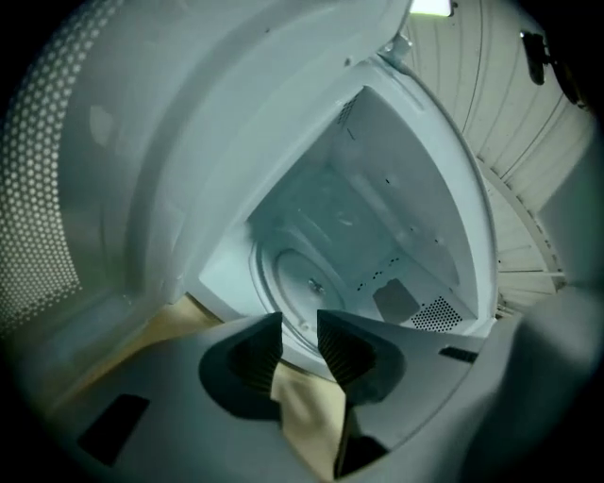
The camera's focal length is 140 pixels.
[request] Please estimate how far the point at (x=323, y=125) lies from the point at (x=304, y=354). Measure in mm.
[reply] ~202 millimeters.
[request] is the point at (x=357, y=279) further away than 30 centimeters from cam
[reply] Yes.
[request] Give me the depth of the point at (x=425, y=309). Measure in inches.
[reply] ~7.1 inches.
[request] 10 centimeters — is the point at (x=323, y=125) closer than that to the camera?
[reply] Yes.
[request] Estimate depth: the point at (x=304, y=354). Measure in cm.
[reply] ~13.3 centimeters.
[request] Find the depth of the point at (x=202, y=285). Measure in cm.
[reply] ~10.6 centimeters.
